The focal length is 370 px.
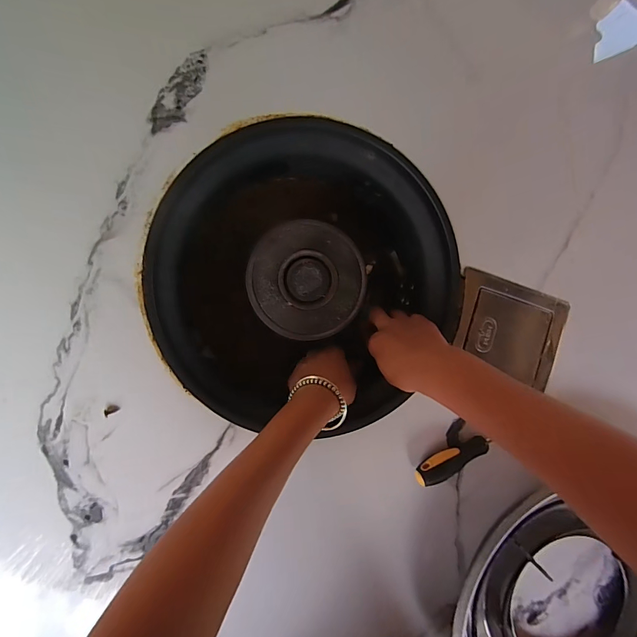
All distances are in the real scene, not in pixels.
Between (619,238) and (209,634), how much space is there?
589 mm

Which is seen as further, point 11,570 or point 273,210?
point 11,570

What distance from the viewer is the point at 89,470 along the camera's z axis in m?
0.36

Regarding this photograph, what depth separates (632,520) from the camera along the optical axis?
8.85 inches

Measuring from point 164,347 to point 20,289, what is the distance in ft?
4.59

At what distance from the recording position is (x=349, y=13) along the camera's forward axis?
39.0 centimetres

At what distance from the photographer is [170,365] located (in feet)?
1.23

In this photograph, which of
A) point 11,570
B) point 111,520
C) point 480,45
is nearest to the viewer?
point 111,520

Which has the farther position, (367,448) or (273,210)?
(273,210)

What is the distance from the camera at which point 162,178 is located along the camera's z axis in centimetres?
37.1

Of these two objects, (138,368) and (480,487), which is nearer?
(138,368)

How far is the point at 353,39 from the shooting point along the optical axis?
39.9 cm

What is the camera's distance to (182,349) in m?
0.40

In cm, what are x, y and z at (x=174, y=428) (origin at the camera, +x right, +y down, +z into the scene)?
(-14.5, 11.1, 37.5)

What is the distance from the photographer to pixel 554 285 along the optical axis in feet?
1.45

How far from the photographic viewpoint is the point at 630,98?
435 millimetres

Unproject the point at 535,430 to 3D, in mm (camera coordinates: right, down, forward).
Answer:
(157, 81, 270)

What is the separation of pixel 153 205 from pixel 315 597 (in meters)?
0.45

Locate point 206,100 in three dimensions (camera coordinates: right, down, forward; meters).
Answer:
(-0.112, -0.219, 0.375)

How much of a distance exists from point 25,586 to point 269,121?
1.89m

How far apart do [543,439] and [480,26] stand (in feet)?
1.38

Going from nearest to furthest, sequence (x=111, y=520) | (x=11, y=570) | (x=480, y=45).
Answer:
1. (x=111, y=520)
2. (x=480, y=45)
3. (x=11, y=570)

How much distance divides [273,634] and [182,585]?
23.0 centimetres
